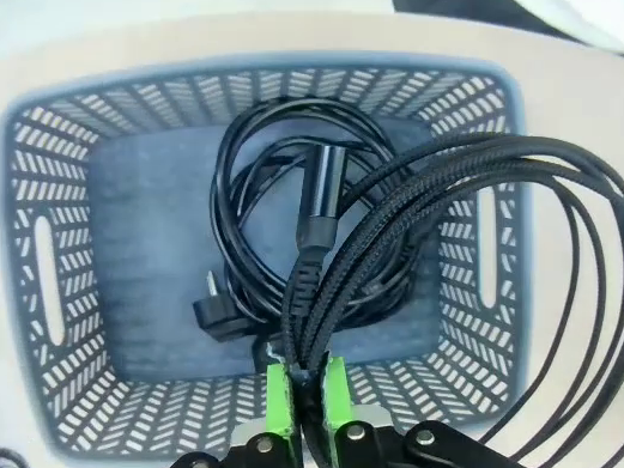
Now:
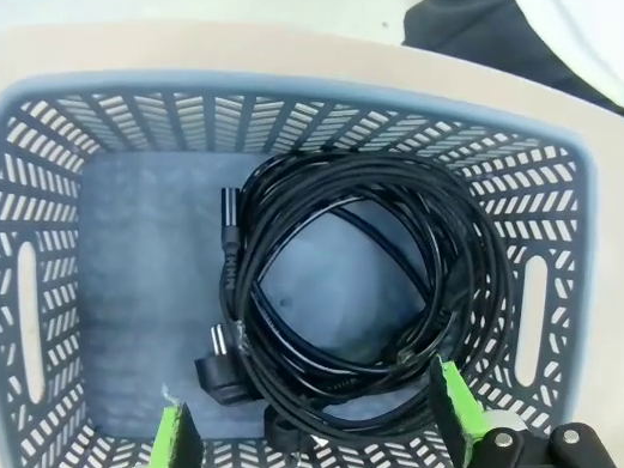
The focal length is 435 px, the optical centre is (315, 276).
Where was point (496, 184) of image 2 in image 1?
[449, 123]
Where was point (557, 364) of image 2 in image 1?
[511, 283]
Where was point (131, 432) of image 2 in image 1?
[147, 375]
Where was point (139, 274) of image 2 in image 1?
[142, 237]
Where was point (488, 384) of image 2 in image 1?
[461, 311]
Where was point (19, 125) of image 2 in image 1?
[24, 127]
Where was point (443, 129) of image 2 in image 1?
[365, 77]
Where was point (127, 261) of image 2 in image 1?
[132, 228]
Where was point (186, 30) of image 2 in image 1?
[159, 30]
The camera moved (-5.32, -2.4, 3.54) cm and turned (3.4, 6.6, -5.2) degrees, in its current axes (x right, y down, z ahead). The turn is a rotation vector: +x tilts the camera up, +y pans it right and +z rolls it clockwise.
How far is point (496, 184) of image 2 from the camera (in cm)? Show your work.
Same point in image 1: (449, 123)
Lens distortion: too large to triangulate
Estimated depth ≈ 28.2 cm
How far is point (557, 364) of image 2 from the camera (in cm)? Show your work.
Same point in image 1: (511, 283)
Lens distortion: too large to triangulate
Estimated depth ≈ 22.6 cm
